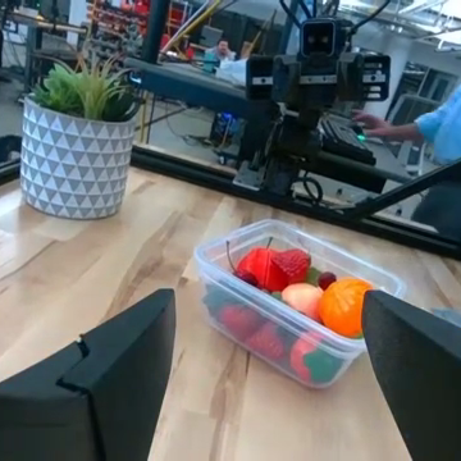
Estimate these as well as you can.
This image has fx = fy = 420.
What's nearer the fingertips, the small ribbed orange plastic pumpkin seen at (x=345, y=295) or the strawberry seen at (x=238, y=319)?
Answer:
the strawberry
